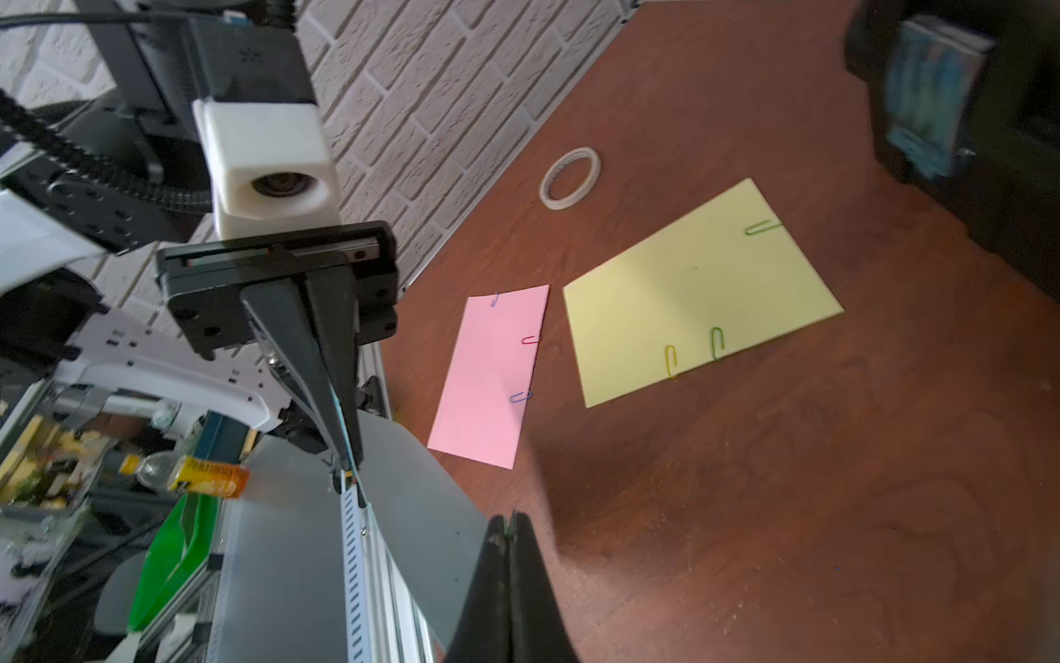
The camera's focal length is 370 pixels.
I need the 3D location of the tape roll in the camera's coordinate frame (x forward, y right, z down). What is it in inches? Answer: (21.0, 3.3, -7.8)
